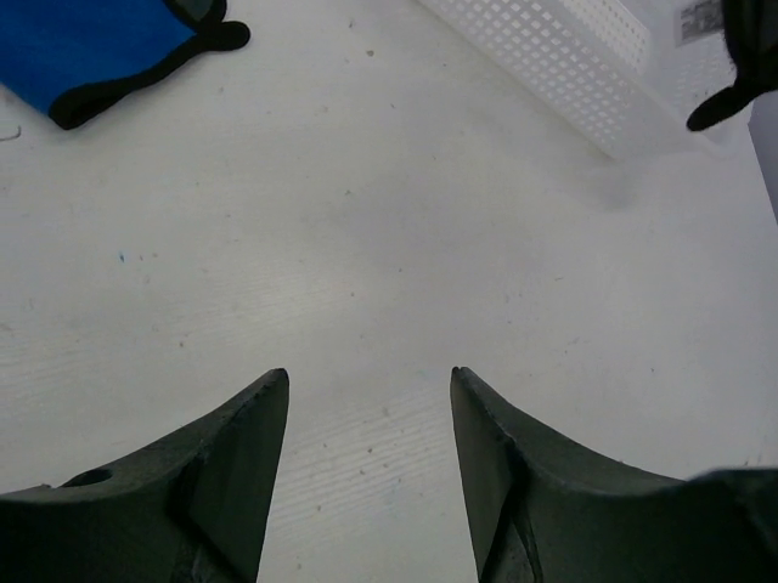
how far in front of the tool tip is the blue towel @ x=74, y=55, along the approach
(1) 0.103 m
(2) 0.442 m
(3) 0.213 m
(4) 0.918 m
3
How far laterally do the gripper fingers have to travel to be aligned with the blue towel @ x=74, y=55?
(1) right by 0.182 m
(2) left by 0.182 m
2
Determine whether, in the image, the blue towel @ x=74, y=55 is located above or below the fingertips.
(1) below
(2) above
2
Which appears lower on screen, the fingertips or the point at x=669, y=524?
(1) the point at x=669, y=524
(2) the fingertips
1
